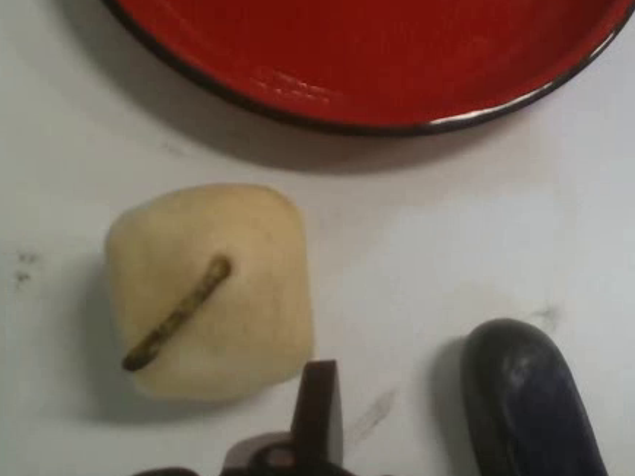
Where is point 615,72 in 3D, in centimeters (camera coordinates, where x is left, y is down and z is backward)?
(-12.5, -7.0, -36.6)

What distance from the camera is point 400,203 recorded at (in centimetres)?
34.5

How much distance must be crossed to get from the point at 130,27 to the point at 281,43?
6.1 centimetres

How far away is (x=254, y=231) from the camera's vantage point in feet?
0.83

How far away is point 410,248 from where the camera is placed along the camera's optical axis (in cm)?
34.0

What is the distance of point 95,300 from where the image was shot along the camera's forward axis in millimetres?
327

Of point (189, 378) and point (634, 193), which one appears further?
point (634, 193)

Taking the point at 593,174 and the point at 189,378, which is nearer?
the point at 189,378

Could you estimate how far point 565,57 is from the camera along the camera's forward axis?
1.080ft

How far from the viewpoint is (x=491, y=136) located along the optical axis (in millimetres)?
355

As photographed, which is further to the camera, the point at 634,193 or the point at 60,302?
the point at 634,193

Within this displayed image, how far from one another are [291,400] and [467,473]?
0.07m

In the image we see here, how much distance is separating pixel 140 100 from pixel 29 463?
0.456 feet

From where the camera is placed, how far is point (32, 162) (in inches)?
13.33

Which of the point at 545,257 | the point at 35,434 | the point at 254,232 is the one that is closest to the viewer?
the point at 254,232

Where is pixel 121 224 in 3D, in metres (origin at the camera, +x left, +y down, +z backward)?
(0.059, -0.004, -0.271)

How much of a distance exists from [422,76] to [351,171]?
0.160 ft

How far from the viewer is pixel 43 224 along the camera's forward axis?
13.11 inches

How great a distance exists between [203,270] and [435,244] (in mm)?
124

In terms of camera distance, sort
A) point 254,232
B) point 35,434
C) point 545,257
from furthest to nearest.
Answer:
point 545,257
point 35,434
point 254,232

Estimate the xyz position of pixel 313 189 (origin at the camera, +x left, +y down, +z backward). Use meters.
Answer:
(0.002, -0.019, -0.344)

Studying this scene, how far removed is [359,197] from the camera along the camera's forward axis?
13.56 inches

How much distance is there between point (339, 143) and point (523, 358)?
0.370ft
